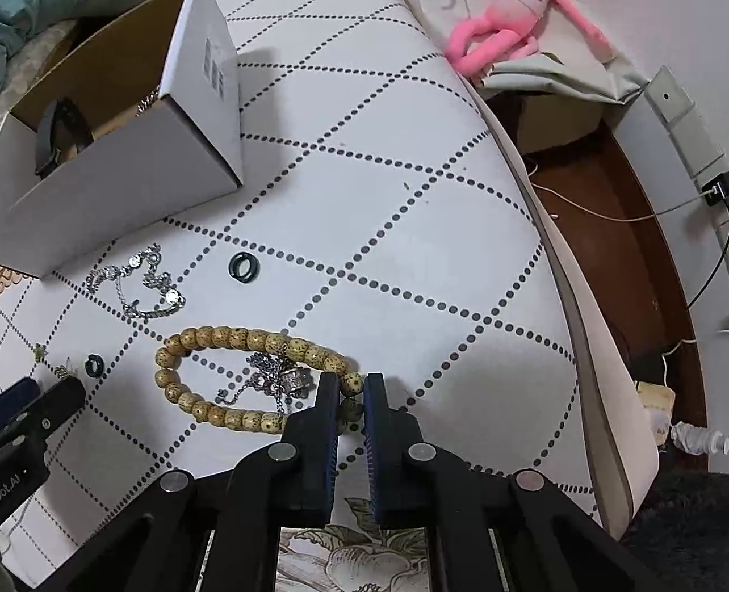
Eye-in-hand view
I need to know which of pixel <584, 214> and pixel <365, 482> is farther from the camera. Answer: I think pixel <584, 214>.
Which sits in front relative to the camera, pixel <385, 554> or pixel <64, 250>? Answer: That would be pixel <385, 554>.
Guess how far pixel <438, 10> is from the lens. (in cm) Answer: Somewhere near 47.5 cm.
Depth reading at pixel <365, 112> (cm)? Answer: Pixel <365, 112> sits about 15.9 cm away.
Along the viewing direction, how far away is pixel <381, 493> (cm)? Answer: Roughly 6.8 cm.
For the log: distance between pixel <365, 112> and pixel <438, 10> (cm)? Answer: The distance is about 55.2 cm.
